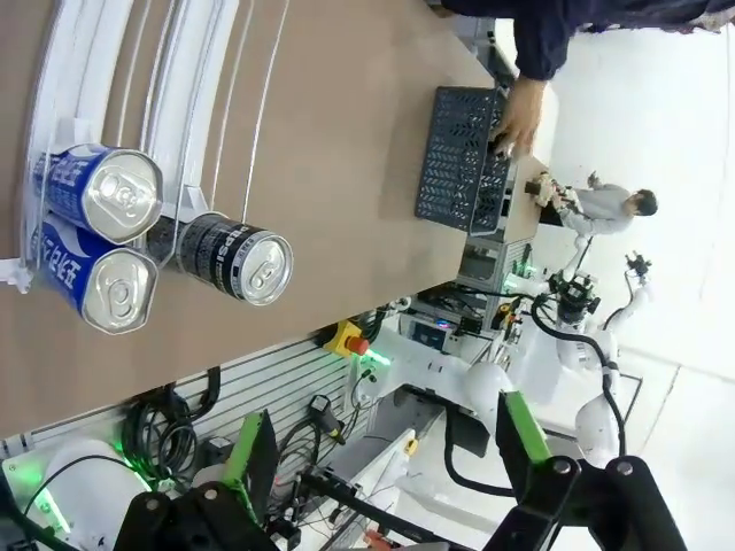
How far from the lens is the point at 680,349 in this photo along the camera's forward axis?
448.8cm

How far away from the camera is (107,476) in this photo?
417mm

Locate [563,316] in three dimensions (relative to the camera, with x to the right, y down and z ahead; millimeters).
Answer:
(527, 55, 1084)

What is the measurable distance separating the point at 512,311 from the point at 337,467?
253.3 centimetres

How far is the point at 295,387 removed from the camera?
896mm

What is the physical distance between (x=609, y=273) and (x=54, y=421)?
5.673 metres

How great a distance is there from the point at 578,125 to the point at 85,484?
18.672ft

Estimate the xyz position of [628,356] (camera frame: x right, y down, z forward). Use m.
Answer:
(3.442, 0.811, 4.888)

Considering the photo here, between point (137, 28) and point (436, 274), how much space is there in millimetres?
903

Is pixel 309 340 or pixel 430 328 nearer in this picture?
pixel 309 340

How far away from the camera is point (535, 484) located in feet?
0.293

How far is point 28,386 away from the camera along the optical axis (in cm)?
26.7

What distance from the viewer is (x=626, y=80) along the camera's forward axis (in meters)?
4.112

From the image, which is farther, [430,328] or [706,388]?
[706,388]

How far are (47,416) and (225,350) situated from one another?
235mm

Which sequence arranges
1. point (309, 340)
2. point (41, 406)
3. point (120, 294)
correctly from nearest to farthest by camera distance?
1. point (120, 294)
2. point (41, 406)
3. point (309, 340)

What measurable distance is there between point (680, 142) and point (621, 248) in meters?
1.652

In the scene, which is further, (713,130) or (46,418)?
(713,130)

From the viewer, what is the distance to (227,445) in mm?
718

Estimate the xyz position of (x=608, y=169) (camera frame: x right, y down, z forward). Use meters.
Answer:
(2.969, -1.629, 4.563)

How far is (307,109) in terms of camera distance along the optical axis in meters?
0.481

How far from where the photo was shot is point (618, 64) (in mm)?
4099

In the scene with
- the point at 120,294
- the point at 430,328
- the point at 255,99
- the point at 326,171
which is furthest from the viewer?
the point at 430,328
